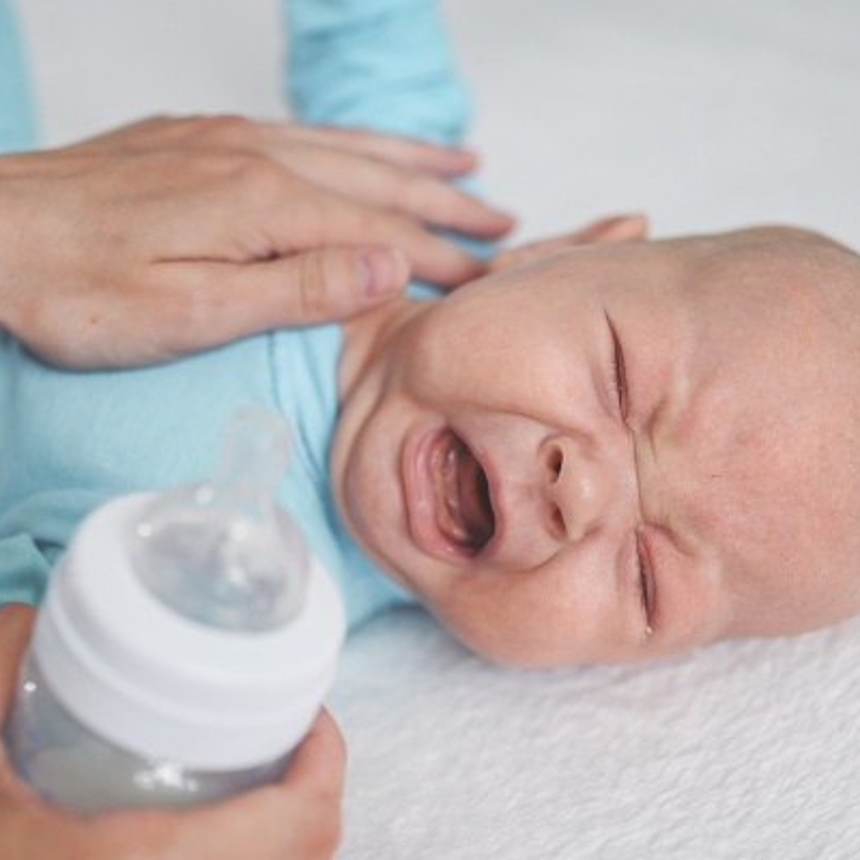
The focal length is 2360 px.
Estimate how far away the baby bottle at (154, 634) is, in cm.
33.6
